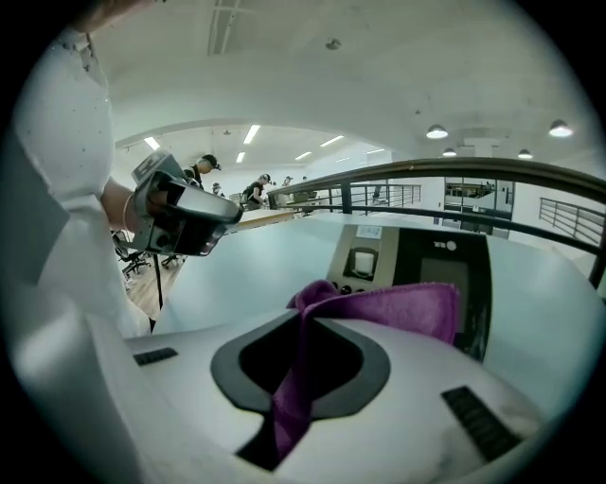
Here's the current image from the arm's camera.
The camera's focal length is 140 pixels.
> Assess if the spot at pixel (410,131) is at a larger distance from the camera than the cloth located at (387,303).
Yes
